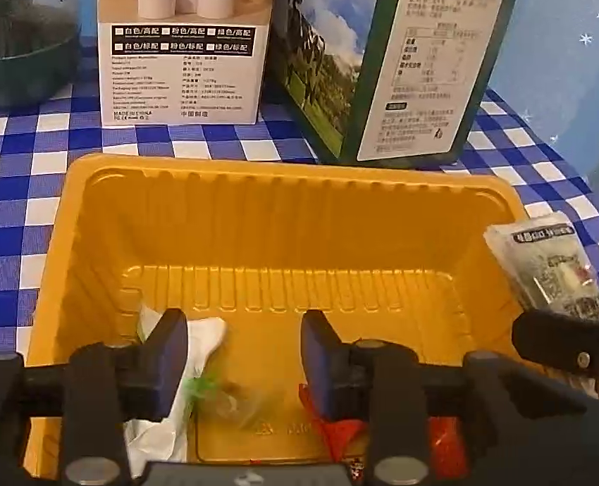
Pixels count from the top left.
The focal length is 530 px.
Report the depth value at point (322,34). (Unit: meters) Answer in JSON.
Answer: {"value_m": 0.373}
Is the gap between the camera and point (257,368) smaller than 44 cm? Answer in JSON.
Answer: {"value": true}
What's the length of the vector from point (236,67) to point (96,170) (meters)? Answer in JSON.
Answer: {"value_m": 0.177}
